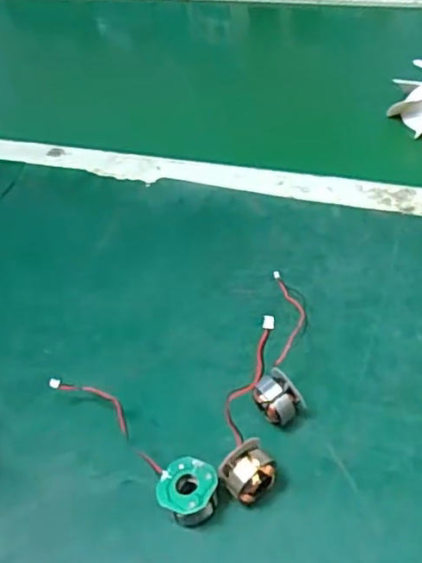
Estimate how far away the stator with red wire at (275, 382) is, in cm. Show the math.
Edges: (277, 271), (276, 426)
True size: about 10.2 cm
Size in the image = sqrt((277 - 276)^2 + (426 - 271)^2) = 155 px
Focal length: about 620 px
Distance = focal length * true size / size in the image = 620 * 10.2 / 155 = 40.8 cm
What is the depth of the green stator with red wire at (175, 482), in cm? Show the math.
Edges: (55, 378), (207, 521)
True size: about 12.2 cm
Size in the image = sqrt((207 - 55)^2 + (521 - 378)^2) = 209 px
Distance = focal length * true size / size in the image = 620 * 12.2 / 209 = 36.2 cm
